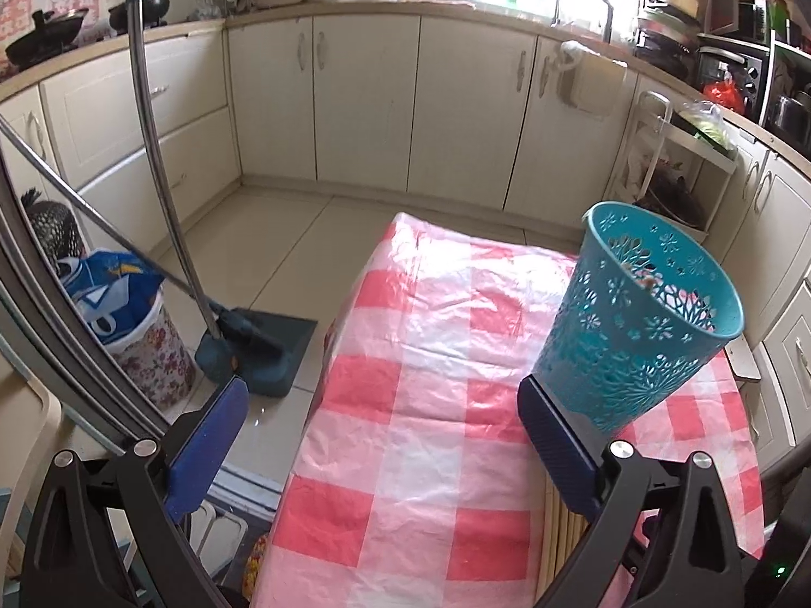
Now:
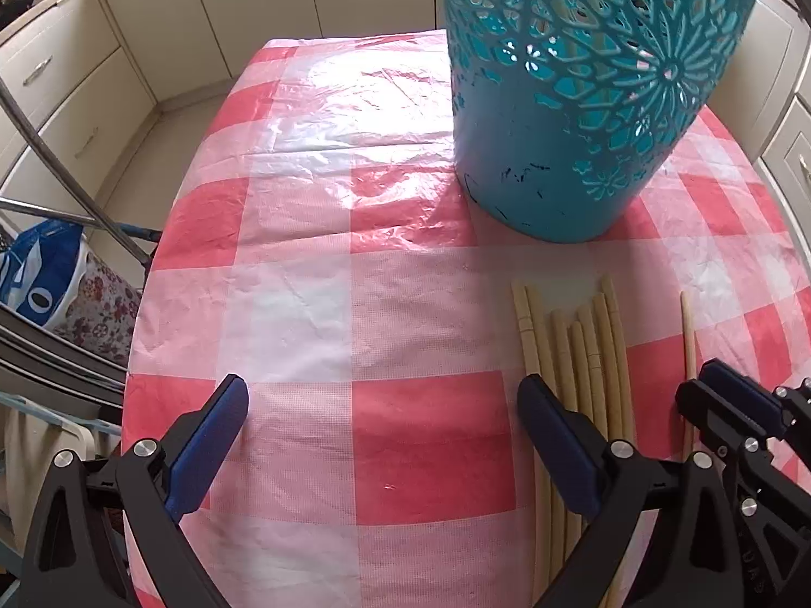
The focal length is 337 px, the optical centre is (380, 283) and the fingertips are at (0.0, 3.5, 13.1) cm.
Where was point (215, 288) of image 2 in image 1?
[376, 437]
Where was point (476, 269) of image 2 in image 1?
[527, 457]
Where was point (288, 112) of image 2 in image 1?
[425, 312]
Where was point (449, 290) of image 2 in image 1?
[512, 467]
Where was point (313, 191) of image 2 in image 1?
[444, 389]
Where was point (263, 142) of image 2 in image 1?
[409, 336]
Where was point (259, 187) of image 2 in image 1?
[408, 374]
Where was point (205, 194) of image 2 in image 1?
[368, 364]
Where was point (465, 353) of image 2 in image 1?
[515, 500]
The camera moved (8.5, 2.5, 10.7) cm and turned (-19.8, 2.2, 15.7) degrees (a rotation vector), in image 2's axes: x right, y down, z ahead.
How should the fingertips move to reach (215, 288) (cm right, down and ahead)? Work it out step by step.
Same point in image 1: (376, 437)
Lens distortion: too large to triangulate
Estimated depth ≈ 14.4 cm
Right of the camera ≈ -7.7 cm
Down from the camera ≈ 0.2 cm
Offset = (right, down, depth) − fingertips = (-7.7, 0.2, 14.4) − (0.0, 3.5, 13.1) = (-7.7, -3.3, 1.3) cm
Between the fingers? no
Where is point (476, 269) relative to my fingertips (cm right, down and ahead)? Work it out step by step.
Same point in image 1: (527, 457)
Lens distortion: too large to triangulate
Estimated depth ≈ 14.1 cm
Right of the camera = (x − centre x) × depth / focal length = (476 − 380) × 14.1 / 337 = 4.0 cm
Down from the camera = (y − centre y) × depth / focal length = (269 − 283) × 14.1 / 337 = -0.6 cm
Offset = (right, down, depth) − fingertips = (4.0, -0.6, 14.1) − (0.0, 3.5, 13.1) = (4.0, -4.1, 1.0) cm
Between the fingers? no
